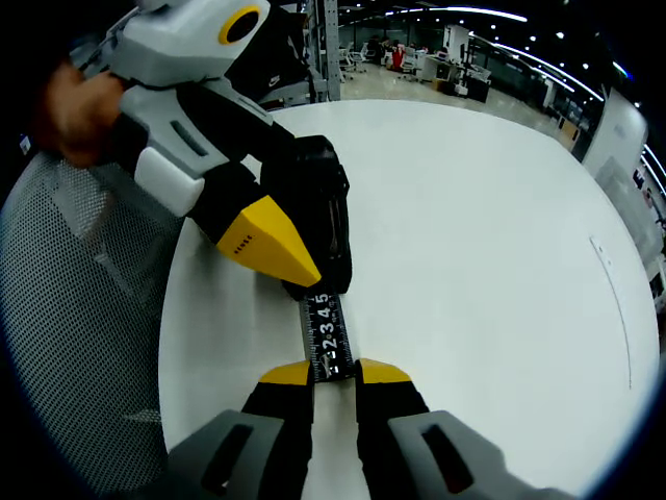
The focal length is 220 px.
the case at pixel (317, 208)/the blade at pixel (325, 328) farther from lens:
The blade
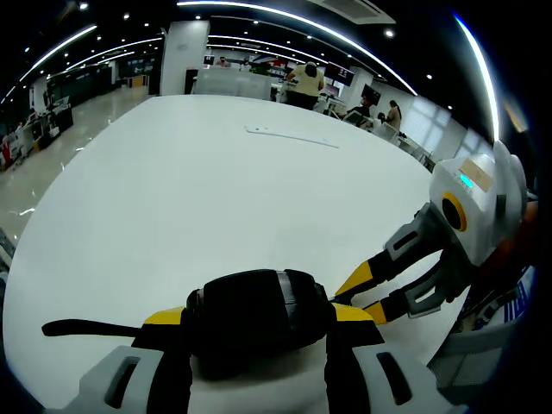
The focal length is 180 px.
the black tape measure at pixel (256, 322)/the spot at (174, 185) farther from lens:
The spot at (174, 185)
